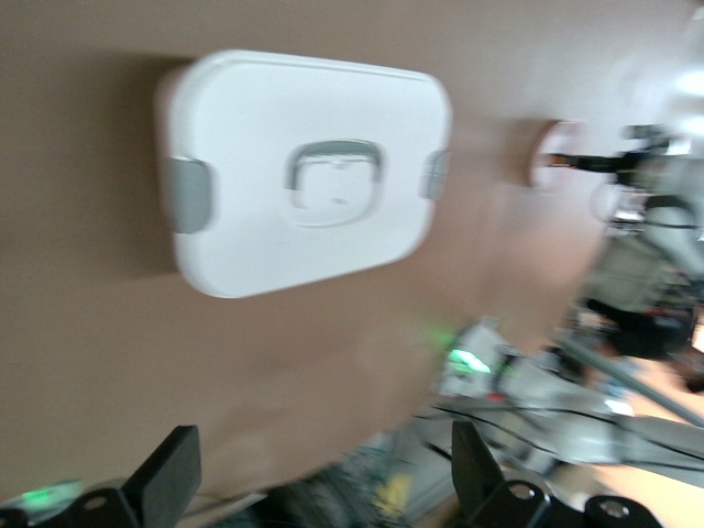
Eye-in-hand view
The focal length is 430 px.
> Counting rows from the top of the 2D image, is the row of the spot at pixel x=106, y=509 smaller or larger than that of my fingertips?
larger
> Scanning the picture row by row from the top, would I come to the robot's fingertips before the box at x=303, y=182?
no
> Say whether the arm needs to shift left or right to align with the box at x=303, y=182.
left
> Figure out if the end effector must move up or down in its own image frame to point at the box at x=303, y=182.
up
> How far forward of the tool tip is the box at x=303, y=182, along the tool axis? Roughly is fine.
28 centimeters
